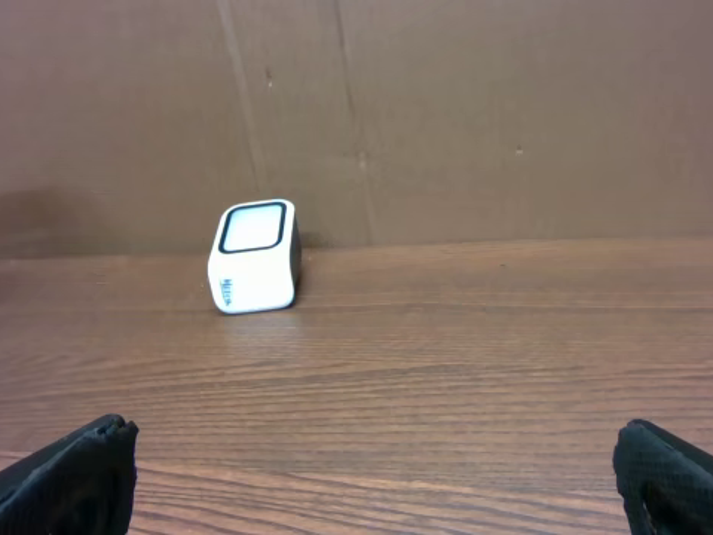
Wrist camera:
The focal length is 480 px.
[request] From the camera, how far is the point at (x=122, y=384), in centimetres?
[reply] The point at (x=122, y=384) sits about 45.3 cm away.
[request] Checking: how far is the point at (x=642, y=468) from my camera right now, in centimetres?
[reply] I'd estimate 8.2 cm.
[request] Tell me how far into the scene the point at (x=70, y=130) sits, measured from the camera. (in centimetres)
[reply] The camera is 70.9 cm from the point at (x=70, y=130).
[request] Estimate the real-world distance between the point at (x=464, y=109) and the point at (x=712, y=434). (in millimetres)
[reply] ~402 mm
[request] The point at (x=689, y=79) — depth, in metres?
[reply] 0.477 m.
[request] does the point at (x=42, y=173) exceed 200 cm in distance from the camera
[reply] nope
